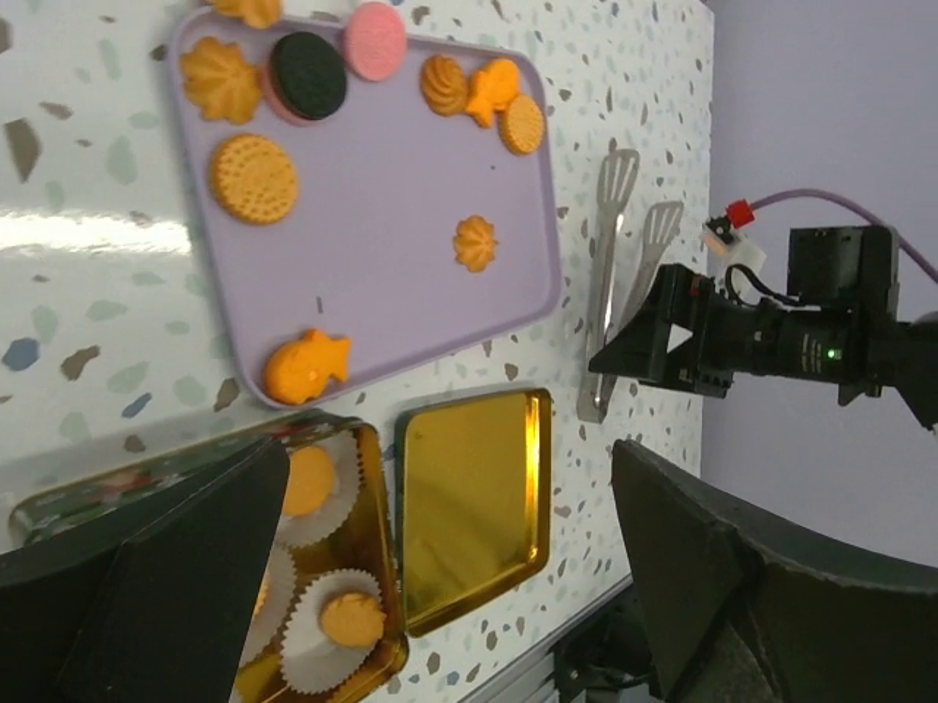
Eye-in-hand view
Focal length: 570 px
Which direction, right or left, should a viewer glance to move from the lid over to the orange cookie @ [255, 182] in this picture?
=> left
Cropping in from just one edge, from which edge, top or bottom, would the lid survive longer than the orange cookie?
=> top
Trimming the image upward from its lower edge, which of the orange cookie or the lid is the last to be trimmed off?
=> the orange cookie
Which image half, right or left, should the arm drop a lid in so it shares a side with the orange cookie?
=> left
